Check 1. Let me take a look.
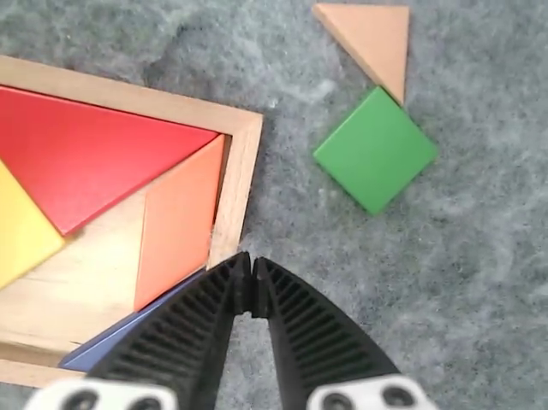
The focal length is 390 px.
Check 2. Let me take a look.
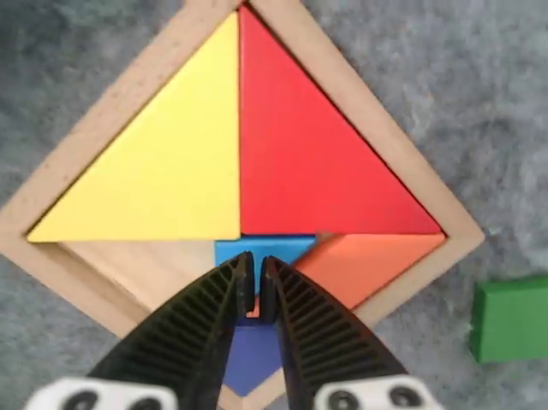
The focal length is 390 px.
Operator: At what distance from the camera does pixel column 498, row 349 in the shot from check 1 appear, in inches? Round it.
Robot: 7 inches
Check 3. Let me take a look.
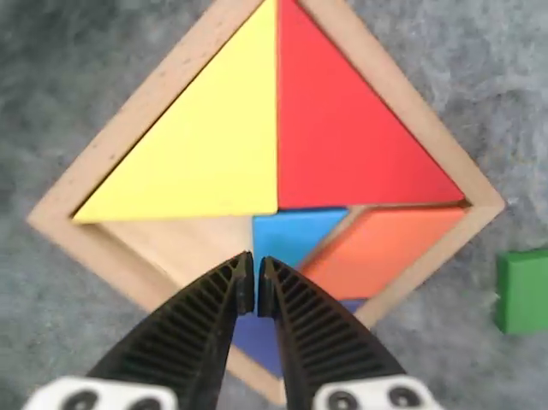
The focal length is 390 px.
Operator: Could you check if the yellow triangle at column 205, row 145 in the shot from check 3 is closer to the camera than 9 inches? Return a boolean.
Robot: true
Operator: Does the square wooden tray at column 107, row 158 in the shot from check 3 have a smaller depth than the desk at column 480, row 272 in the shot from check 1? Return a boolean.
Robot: true
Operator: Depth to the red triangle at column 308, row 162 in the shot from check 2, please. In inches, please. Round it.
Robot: 5 inches
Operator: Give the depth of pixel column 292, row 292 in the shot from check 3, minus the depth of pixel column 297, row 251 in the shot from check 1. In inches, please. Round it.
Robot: -2 inches
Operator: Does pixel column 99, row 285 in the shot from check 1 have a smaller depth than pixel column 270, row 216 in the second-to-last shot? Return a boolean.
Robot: false
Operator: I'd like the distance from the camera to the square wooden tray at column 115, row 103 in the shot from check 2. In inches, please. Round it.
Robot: 4 inches
